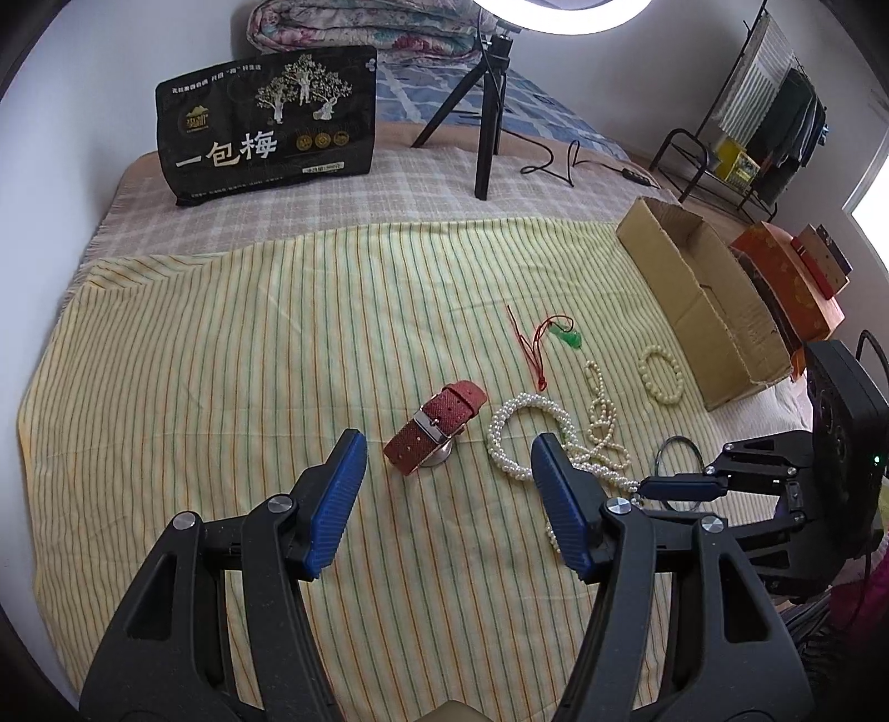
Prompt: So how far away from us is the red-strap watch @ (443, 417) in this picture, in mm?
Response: 158 millimeters.

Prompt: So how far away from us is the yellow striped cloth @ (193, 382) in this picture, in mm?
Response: 180 millimeters.

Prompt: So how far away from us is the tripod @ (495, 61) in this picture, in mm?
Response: 273 millimeters.

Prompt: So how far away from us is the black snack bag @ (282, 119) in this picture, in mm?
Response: 255 millimeters.

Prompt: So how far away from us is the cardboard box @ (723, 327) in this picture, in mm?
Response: 236 millimeters.

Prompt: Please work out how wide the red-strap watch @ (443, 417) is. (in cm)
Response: 2.0 centimeters.

